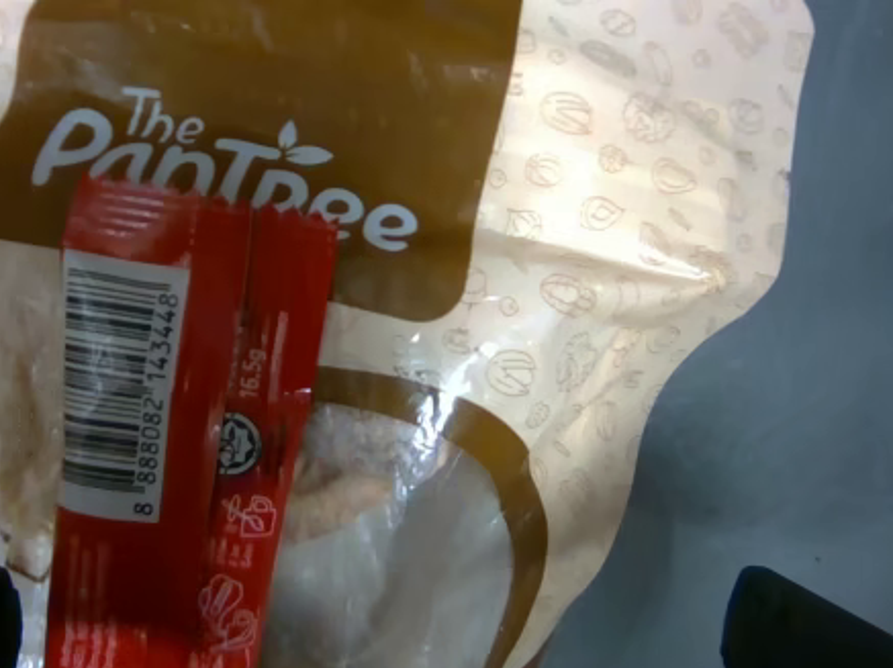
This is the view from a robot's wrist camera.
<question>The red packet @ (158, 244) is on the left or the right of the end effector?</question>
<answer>left</answer>
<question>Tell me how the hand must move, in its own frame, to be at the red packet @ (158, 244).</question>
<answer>2.4 cm to the left, 5.1 cm up, 0.7 cm forward</answer>
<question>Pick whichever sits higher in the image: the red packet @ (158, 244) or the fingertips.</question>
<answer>the red packet @ (158, 244)</answer>
